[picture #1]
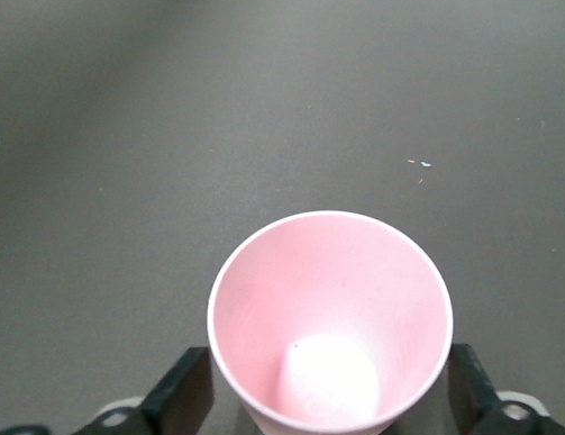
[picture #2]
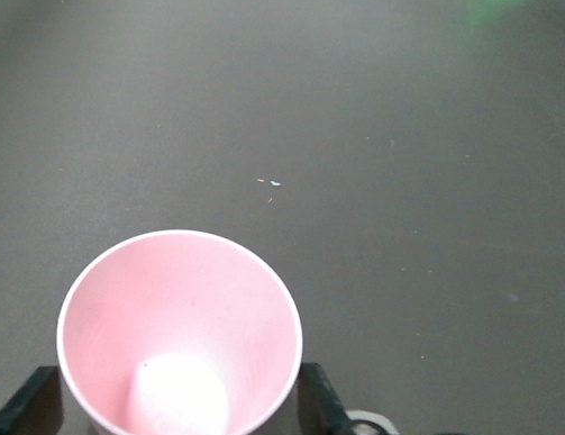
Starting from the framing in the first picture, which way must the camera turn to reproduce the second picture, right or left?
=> right
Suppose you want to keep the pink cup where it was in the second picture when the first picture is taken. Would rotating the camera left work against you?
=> yes
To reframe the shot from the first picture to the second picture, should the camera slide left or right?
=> right
